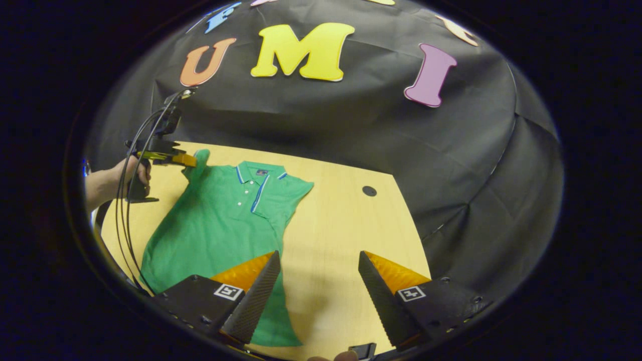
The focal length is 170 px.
How far away from the viewer does point x=384, y=92 sit? A rough figure will do. Don't use digits.
forty-three centimetres
How far away from the viewer does point x=424, y=231 sit? A rough figure will do. Don't use digits.
seventy-three centimetres
How far away from the viewer does point x=449, y=237 sit? A rough figure will do. Don't use digits.
fifty-nine centimetres
How far away from the viewer does point x=413, y=98 sit? A rough figure will do. Don't use digits.
forty-two centimetres
How far away from the viewer does point x=314, y=304 sit? A rough figure will do. Don't use digits.
twenty-two centimetres
How far away from the viewer does point x=418, y=155 sit? A rough figure will do. Don't use digits.
fifty-seven centimetres
